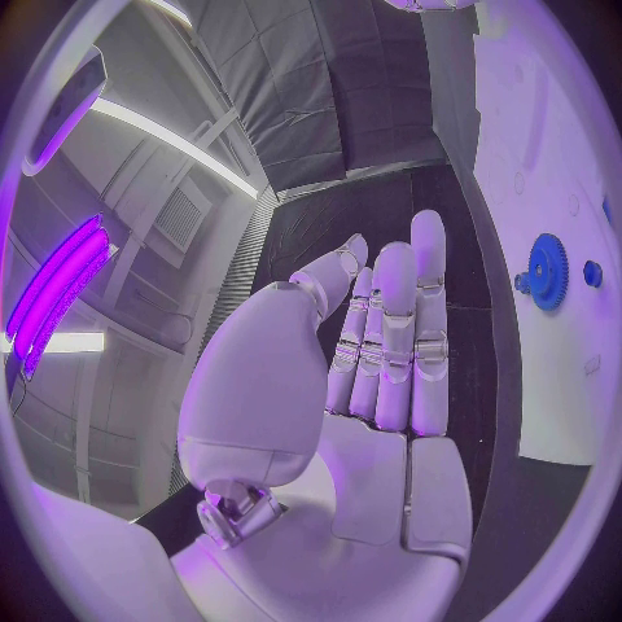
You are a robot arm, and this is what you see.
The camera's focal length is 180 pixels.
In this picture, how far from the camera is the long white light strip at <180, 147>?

That's 89.4 centimeters.

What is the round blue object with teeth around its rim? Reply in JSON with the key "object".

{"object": "gear"}

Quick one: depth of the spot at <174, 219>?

It's about 121.7 centimeters away.

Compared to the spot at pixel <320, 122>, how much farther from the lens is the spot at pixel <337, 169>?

by 20.0 centimeters

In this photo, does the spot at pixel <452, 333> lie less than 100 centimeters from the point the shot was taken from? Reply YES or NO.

YES

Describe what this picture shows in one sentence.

A fisheye view, tinted purple, shows a pale robotic hand with jointed fingers in front of a dark surface, with a white surface holding blue parts on the right and lights and a ceiling on the left.

